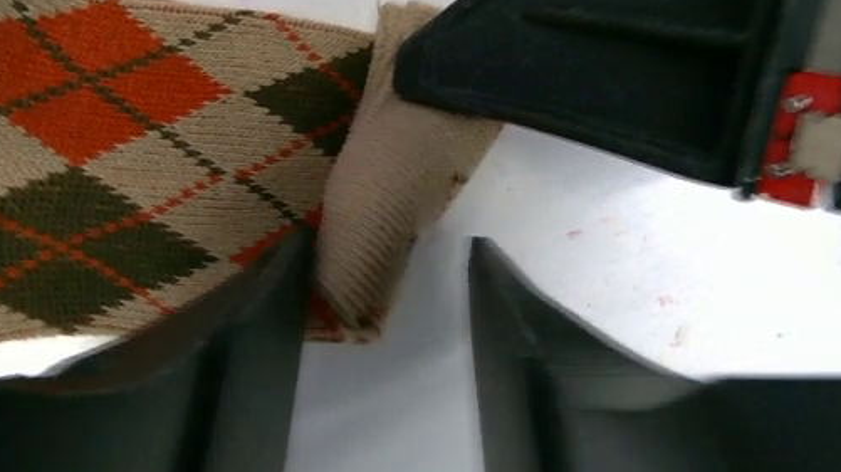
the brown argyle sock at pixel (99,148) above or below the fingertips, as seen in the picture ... above
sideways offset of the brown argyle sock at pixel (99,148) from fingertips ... left by 0.063 metres
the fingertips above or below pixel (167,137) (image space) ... below
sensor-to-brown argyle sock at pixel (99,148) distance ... 0.143 metres
